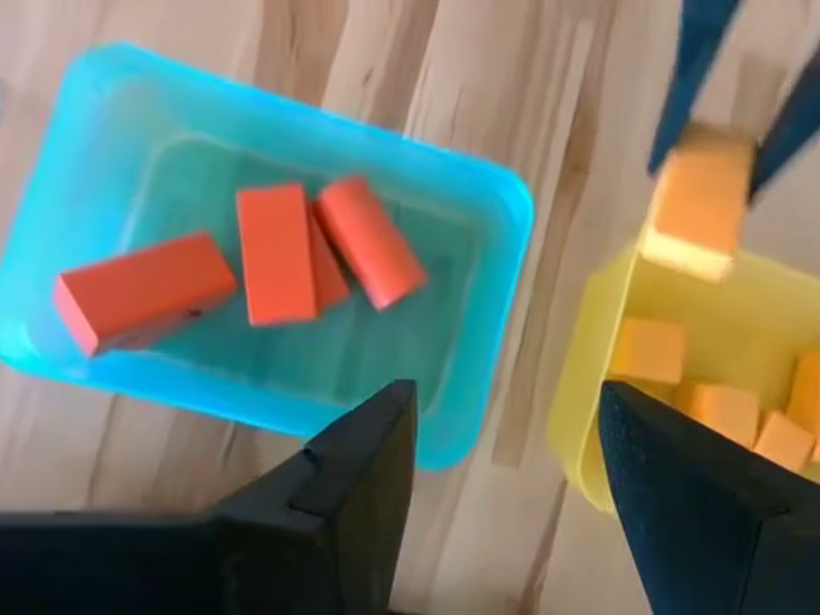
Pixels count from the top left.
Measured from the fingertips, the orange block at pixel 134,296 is 0.18 meters away.
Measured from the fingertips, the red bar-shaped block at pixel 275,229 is 0.18 meters away.
